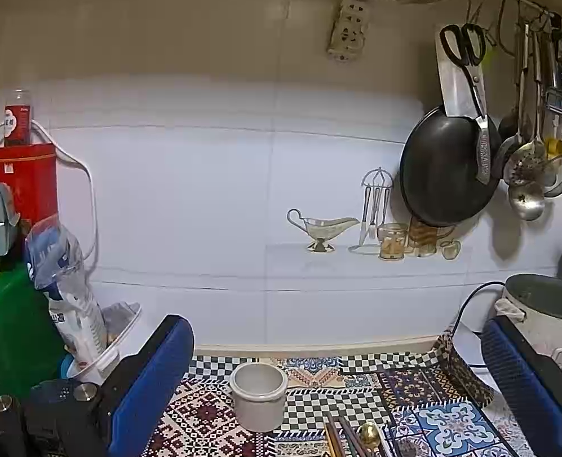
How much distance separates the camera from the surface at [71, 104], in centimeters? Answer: Approximately 52.9 centimeters
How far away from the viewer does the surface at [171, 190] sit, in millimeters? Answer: Approximately 590 millimeters
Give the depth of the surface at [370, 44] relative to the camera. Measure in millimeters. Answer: Approximately 543 millimeters
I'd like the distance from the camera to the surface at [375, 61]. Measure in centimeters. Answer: Approximately 55.3 centimeters
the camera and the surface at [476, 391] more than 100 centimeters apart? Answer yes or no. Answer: No
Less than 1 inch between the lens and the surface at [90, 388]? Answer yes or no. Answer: No
